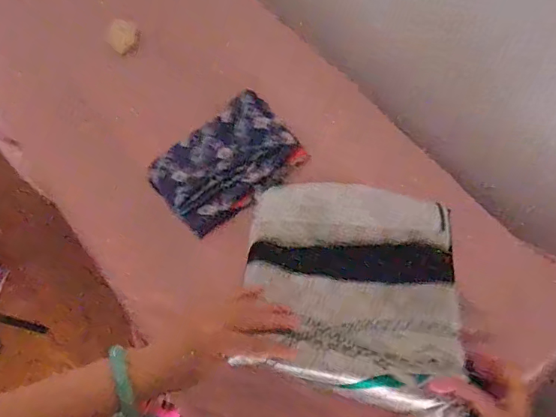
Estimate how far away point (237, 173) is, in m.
0.605
